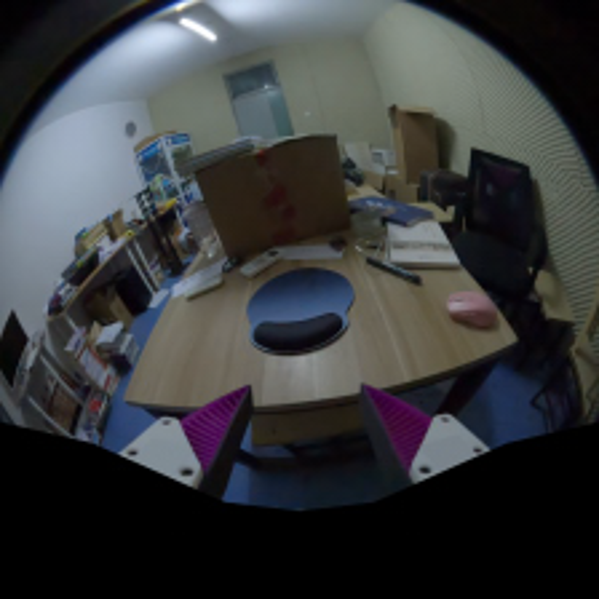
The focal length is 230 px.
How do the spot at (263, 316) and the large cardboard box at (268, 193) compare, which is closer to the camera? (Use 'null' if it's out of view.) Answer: The spot at (263, 316).
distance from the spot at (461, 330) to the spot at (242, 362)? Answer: 15.6 inches.
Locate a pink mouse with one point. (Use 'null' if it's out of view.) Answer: (474, 311)
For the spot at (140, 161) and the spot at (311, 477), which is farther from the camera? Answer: The spot at (140, 161).
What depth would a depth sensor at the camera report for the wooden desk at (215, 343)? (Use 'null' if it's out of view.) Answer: 17.9 inches.
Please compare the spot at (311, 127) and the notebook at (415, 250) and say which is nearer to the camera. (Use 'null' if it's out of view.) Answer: The notebook at (415, 250).
